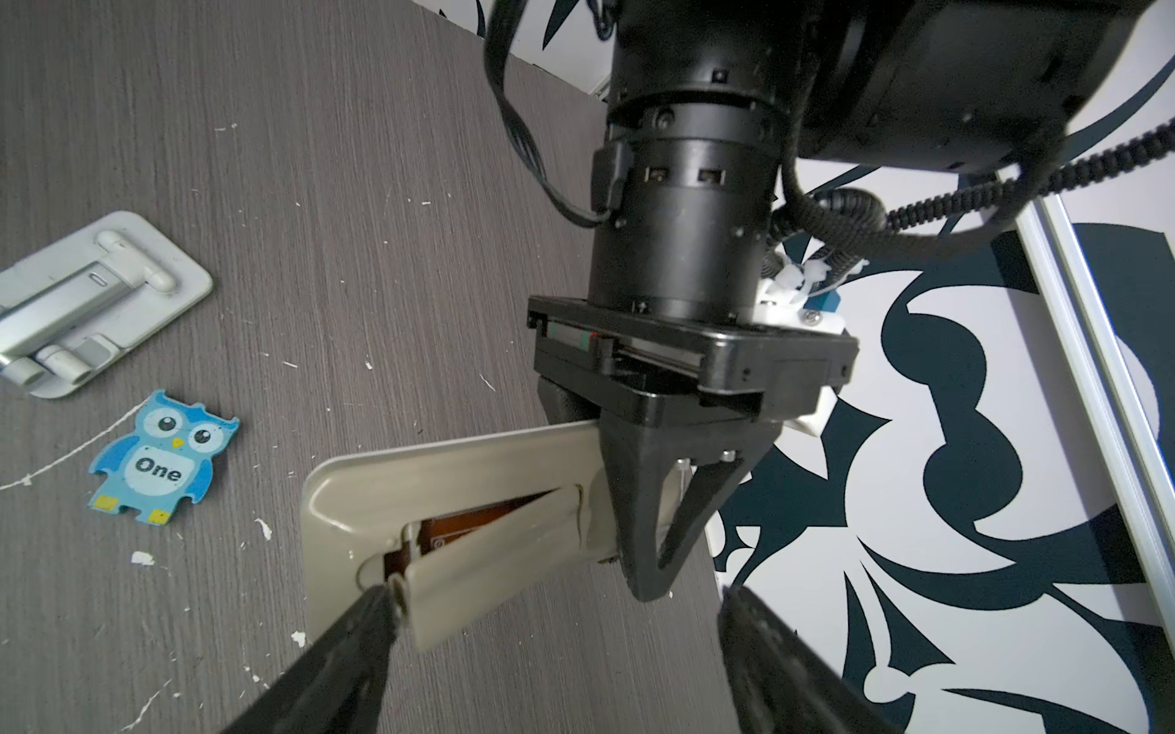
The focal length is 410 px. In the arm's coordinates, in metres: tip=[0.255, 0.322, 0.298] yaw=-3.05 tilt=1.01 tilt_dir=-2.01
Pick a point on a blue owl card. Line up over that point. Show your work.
Blue owl card: pixel (156, 465)
Where the gripper would land: (481, 591)
Error right in the picture: about -0.098 m
Error up in the picture: about 0.053 m
Picture right, in the arm's axes = (cos(yaw), sin(yaw)) = (cos(-3.05), sin(-3.05)) = (-0.996, -0.091)
Picture up, in the arm's axes = (-sin(yaw), cos(yaw)) = (0.091, -0.996)
Move = error right * picture right + error up * picture up = -0.098 * (-0.996, -0.091) + 0.053 * (0.091, -0.996) = (0.102, -0.044) m
Goal = tip + move = (0.255, 0.322) + (0.102, -0.044) = (0.357, 0.278) m
Length of the move = sqrt(0.102^2 + (-0.044)^2) = 0.111 m
Already lined up (within 0.02 m)? 0.111 >= 0.02, so no
